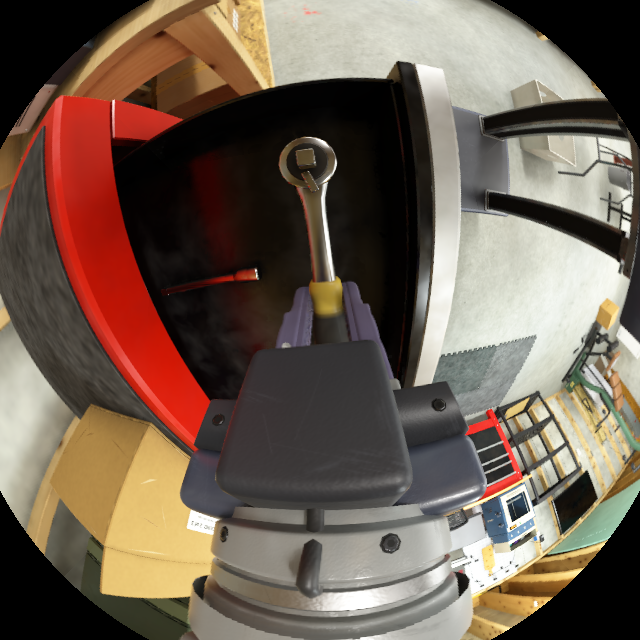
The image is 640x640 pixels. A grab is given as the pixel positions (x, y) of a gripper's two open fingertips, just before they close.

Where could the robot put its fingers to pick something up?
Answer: [[223, 260], [233, 291]]

